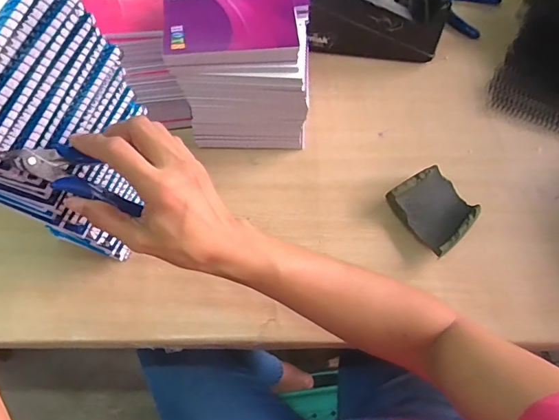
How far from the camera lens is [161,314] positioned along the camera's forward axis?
0.455m

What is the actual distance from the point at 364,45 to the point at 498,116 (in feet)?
0.673

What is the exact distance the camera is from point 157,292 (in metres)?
0.462

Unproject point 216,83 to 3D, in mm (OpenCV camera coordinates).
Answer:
(-66, -131, 447)

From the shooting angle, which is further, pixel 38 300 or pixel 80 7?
pixel 38 300

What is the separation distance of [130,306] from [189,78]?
0.834 ft

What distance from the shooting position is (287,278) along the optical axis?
0.327 meters

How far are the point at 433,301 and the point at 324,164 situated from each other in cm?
24.6

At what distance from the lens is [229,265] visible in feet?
1.040

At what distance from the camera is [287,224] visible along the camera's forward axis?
504mm

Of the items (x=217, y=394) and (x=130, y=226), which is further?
(x=217, y=394)

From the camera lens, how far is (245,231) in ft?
1.096

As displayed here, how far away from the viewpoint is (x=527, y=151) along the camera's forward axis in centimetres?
58.2

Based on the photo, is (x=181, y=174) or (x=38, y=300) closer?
(x=181, y=174)

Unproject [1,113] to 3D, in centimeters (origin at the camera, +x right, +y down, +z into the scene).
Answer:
(-17.2, -5.9, 25.7)

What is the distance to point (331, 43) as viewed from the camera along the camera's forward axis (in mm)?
605

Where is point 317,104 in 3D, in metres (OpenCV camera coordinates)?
(0.050, -0.142, 0.584)

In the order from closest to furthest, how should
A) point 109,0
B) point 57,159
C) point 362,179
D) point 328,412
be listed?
point 57,159
point 109,0
point 362,179
point 328,412

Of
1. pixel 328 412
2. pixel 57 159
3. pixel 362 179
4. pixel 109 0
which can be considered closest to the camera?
pixel 57 159

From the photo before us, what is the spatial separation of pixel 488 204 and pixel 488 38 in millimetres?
275

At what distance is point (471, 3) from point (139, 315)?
678mm

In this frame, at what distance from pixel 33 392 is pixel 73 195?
122.1cm

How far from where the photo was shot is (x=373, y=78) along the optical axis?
0.608 meters
